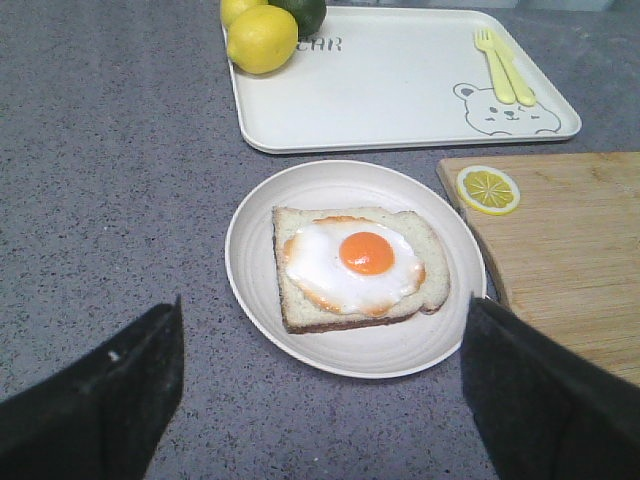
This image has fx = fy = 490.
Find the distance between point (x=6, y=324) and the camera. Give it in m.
Approximately 0.325 m.
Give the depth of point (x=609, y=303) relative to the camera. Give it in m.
Approximately 0.393 m.
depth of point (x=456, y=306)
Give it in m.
Approximately 0.373 m.
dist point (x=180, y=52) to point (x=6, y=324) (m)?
Approximately 0.344 m.
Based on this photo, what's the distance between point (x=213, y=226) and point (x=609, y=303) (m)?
Approximately 0.323 m.
